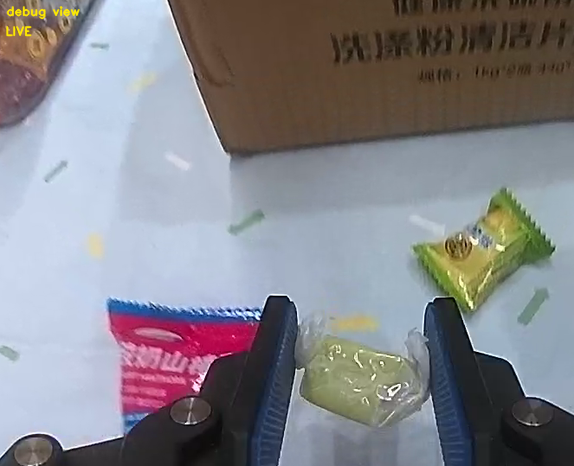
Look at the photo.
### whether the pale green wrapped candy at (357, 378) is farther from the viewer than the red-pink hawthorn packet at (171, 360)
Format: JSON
{"result": false}

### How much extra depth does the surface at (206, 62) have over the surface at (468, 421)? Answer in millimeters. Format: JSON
{"result_mm": 103}

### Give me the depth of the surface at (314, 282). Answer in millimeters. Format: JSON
{"result_mm": 193}

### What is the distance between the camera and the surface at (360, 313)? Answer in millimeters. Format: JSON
{"result_mm": 183}

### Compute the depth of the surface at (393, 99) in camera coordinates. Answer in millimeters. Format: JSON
{"result_mm": 197}

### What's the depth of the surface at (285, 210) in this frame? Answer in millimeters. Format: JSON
{"result_mm": 211}

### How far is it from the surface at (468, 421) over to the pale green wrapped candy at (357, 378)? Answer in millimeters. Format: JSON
{"result_mm": 43}

